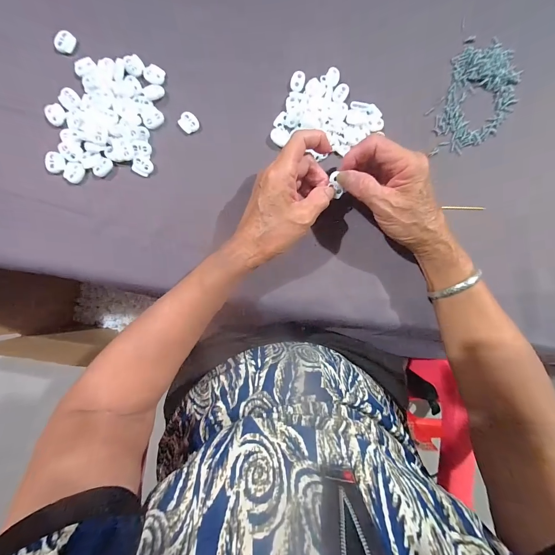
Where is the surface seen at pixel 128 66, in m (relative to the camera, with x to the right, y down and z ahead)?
(-0.162, -0.229, 0.294)

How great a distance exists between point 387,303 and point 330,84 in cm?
26.1

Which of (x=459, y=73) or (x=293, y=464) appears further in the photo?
(x=459, y=73)

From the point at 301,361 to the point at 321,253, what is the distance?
0.14 m

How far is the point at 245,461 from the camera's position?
20.8 centimetres

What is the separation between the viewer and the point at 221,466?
206mm

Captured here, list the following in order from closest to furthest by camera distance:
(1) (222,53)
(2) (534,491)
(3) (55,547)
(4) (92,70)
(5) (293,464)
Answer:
(3) (55,547), (5) (293,464), (2) (534,491), (4) (92,70), (1) (222,53)

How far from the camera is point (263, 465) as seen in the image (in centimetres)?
20.6

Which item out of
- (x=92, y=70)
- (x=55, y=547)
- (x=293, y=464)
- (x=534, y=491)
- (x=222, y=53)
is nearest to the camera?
(x=55, y=547)

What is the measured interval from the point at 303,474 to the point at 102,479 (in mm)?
152

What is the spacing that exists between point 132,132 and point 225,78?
5.20 inches

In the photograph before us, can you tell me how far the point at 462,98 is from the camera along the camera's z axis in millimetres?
322

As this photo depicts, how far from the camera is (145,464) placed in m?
0.34

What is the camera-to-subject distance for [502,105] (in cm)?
32.5

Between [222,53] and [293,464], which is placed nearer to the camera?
[293,464]

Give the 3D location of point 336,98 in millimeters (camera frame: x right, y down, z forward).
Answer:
(68, -204, 310)

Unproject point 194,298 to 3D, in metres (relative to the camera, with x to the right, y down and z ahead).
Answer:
(-0.079, 0.021, 0.259)

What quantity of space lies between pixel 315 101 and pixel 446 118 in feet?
0.52

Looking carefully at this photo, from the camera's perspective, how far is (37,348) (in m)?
0.72

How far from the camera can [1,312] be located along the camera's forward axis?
2.039 feet

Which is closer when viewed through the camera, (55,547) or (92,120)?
(55,547)

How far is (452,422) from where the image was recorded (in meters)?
0.36
